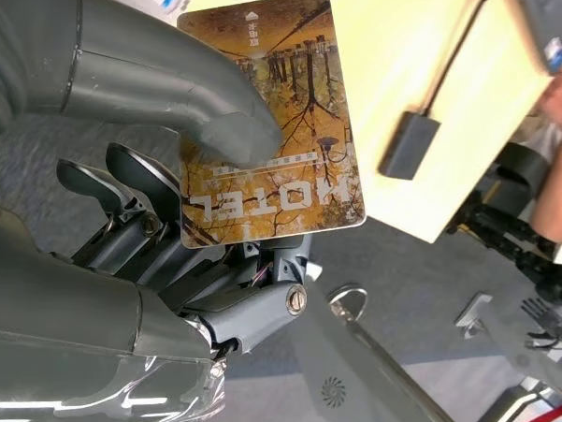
**the surface at (448, 152) or the surface at (316, 205) nearer to camera**
I'd say the surface at (316, 205).

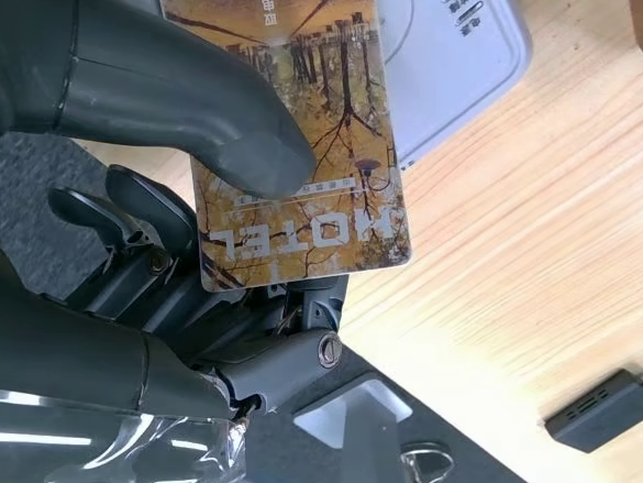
**the surface at (544, 51) or the surface at (632, 315) nearer to camera**
I'd say the surface at (544, 51).

